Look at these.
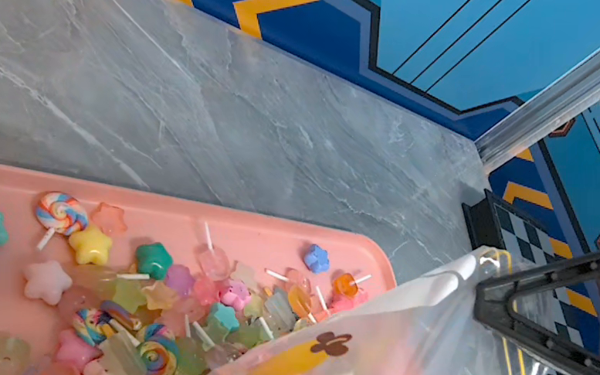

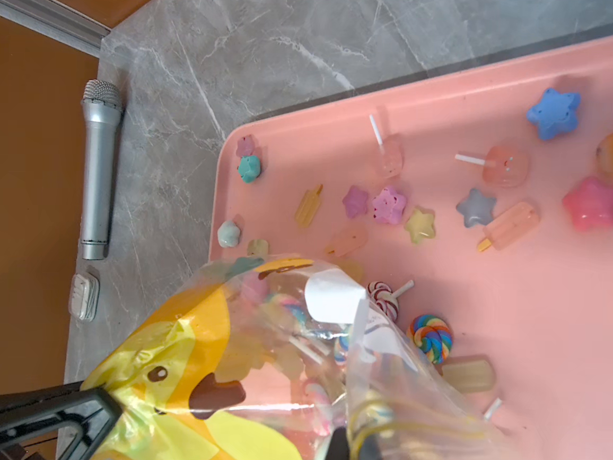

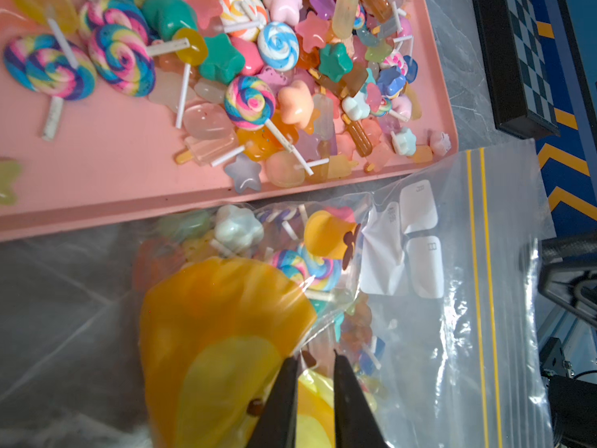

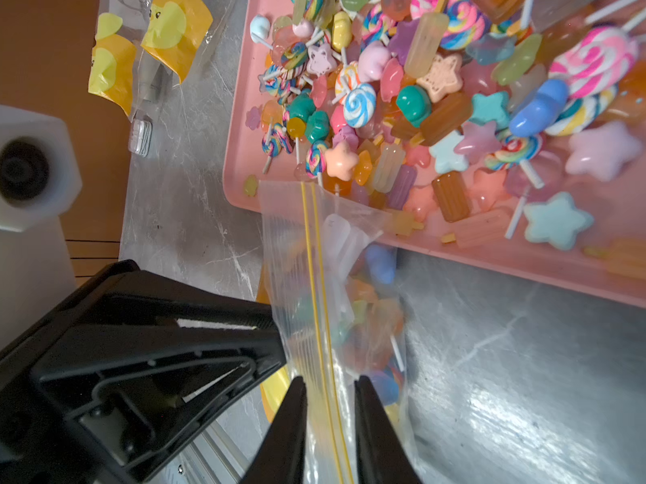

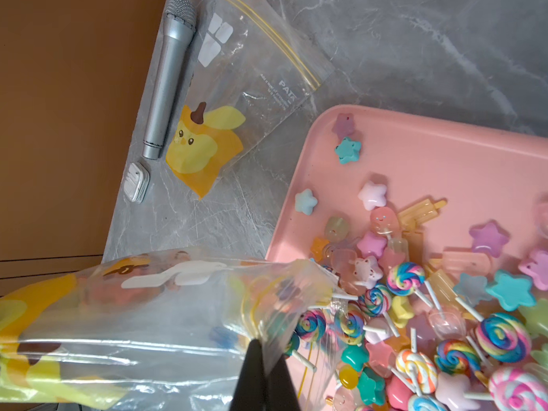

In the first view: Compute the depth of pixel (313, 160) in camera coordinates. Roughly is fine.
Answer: 524mm
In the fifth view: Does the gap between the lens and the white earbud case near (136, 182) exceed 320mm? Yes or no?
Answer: yes
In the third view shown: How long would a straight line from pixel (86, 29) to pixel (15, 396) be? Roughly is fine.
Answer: 134mm
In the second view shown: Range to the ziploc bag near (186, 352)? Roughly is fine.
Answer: 163mm
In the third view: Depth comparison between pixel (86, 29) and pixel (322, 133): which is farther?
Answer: pixel (322, 133)
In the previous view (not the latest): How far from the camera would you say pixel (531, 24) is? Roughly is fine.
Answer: 115mm
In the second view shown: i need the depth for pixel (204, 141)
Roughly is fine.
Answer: 412mm
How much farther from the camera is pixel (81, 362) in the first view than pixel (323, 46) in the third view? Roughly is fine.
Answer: 104mm
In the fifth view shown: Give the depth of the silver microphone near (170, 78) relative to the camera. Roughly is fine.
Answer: 412mm
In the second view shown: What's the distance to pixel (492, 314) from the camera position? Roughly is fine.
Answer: 183mm
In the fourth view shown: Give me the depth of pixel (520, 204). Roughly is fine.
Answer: 129mm
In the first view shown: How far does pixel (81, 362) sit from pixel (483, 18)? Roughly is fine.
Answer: 574mm
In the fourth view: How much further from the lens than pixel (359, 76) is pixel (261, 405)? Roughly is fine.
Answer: 85mm
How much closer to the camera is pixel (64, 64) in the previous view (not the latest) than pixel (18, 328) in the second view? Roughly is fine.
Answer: 127mm
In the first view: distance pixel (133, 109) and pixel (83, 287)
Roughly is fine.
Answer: 150mm
